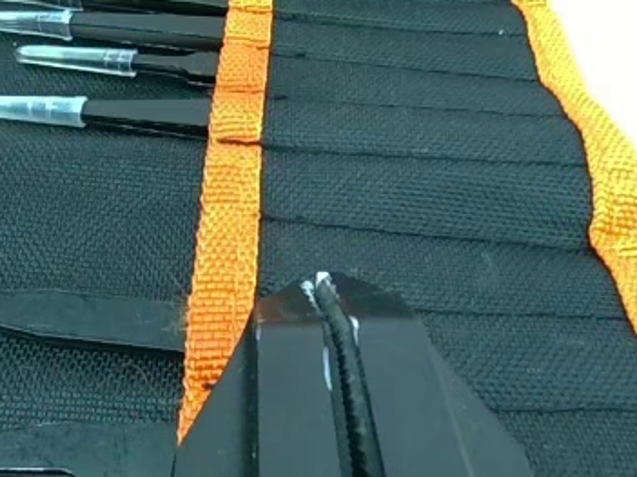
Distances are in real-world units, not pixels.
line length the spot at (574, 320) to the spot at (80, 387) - 8 cm
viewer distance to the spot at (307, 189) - 13 cm
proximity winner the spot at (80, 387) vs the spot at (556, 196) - the spot at (80, 387)
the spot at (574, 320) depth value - 11 cm
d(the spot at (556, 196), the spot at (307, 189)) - 4 cm
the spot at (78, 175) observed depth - 13 cm
